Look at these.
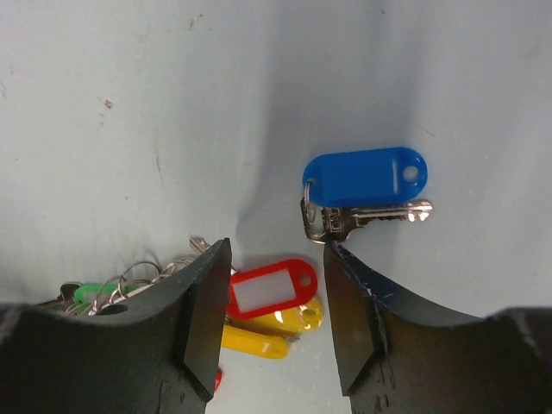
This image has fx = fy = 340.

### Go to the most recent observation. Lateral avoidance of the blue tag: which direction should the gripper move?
Left.

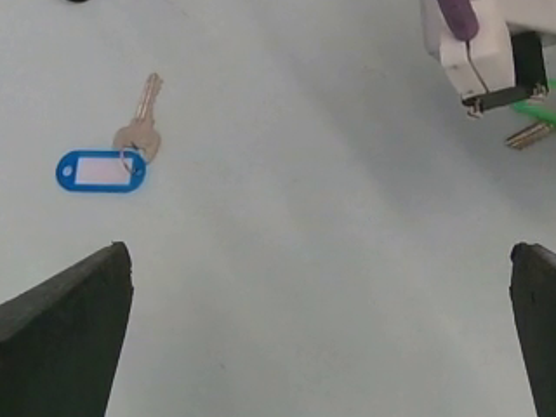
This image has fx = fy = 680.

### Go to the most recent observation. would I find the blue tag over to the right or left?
Left.

